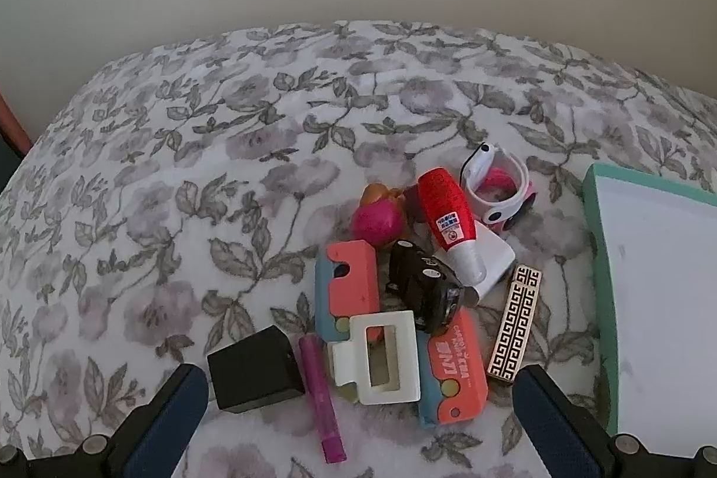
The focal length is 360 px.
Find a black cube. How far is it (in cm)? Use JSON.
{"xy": [253, 373], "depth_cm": 20.1}
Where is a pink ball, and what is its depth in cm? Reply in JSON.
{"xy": [377, 222], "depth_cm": 23.8}
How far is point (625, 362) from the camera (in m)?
0.193
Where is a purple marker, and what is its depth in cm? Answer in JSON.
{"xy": [312, 347], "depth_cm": 21.5}
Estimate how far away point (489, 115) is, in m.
0.320
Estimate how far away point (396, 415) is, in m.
0.205
